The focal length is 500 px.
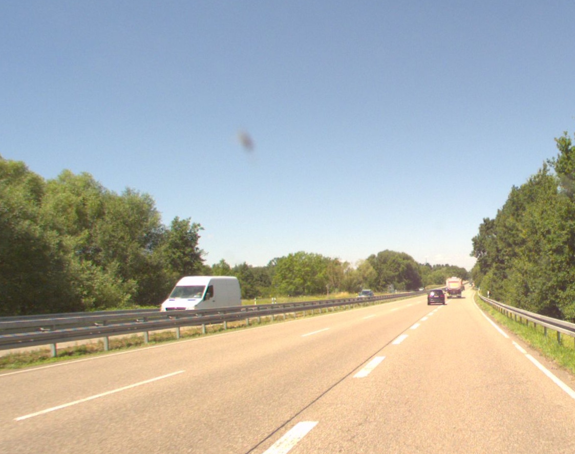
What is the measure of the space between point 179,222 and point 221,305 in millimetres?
38680

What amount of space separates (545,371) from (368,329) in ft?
40.8

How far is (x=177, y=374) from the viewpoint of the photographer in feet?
35.0

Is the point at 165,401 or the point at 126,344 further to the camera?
the point at 126,344

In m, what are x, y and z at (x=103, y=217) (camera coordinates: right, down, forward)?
(-15.68, -0.49, 54.34)

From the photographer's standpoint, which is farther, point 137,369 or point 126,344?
point 126,344

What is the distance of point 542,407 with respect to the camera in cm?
547

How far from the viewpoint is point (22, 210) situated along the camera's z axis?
4105 cm

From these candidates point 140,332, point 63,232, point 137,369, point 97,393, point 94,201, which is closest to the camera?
point 97,393

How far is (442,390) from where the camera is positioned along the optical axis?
703 centimetres

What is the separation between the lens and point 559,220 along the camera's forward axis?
790 inches

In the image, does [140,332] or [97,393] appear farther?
[140,332]

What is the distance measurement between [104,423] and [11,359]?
32.2 feet

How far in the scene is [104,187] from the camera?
189 ft

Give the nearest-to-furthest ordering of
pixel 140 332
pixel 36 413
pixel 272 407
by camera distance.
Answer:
pixel 272 407
pixel 36 413
pixel 140 332

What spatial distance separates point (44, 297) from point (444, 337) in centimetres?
3324

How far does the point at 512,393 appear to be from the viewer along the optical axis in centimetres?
641

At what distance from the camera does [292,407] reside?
6726mm

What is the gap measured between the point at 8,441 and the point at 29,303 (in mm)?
38109

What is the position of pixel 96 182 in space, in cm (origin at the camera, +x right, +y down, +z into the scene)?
(-1710, -379, 5757)

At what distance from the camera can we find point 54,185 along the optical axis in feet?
201

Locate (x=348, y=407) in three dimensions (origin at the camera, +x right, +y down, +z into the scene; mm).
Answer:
(805, 2338, 6434)

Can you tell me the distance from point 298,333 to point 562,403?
570 inches
